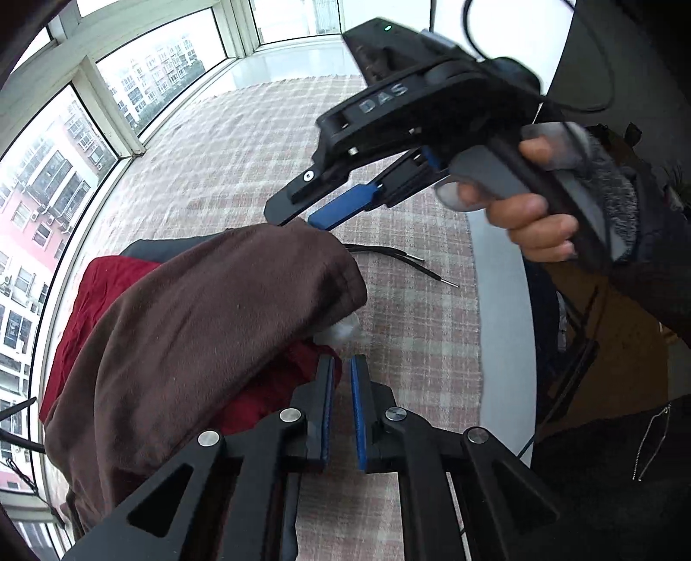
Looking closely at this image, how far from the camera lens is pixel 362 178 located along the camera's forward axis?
303 millimetres

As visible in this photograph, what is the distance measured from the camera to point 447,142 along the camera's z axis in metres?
0.106

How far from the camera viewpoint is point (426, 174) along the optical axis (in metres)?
0.148

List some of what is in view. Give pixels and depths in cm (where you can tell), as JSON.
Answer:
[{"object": "red garment", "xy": [78, 319]}, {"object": "brown garment", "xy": [194, 328], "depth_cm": 12.9}]

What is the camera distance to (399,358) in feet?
0.721

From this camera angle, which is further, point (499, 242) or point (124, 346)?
point (499, 242)

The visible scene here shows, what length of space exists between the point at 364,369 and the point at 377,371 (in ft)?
0.391

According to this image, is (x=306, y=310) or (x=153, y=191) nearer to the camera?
(x=306, y=310)

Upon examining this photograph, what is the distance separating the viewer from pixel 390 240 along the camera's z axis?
26.7 centimetres

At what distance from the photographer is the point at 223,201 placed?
31.0 centimetres

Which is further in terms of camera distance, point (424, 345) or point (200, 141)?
point (200, 141)

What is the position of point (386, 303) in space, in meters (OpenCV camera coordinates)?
(0.040, 0.012, 0.240)

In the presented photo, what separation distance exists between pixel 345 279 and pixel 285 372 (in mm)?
63

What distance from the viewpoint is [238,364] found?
122 millimetres

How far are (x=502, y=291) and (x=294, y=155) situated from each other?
0.315 m

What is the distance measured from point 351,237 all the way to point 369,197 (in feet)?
0.383

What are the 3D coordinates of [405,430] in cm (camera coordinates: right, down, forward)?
(1.8, 4.0, 6.8)

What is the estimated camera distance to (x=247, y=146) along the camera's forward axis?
35.9 cm
